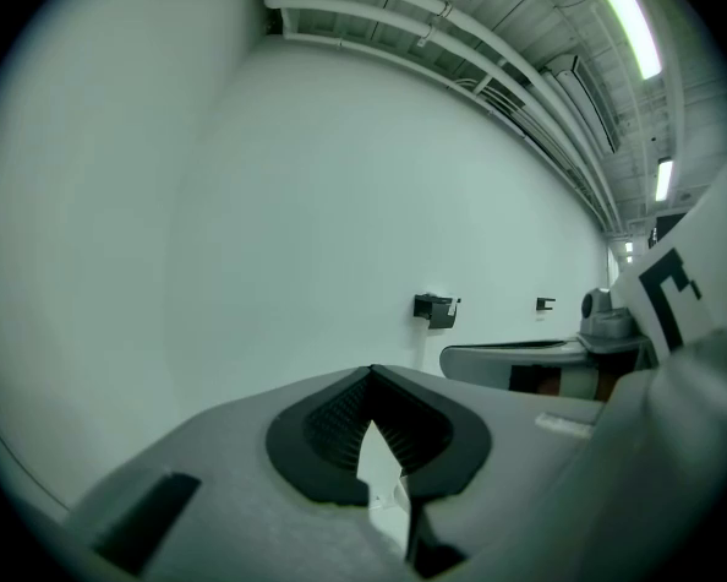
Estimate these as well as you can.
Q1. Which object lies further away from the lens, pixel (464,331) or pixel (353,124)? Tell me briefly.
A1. Pixel (464,331), by depth.

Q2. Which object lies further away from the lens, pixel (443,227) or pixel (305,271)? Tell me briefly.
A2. Pixel (443,227), by depth.

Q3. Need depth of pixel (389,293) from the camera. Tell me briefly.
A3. Roughly 76.7 centimetres from the viewpoint.

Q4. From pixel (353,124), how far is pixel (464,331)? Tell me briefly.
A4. Somewhere around 116.0 centimetres.

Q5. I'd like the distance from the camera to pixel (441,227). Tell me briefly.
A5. Estimated at 81.7 centimetres.

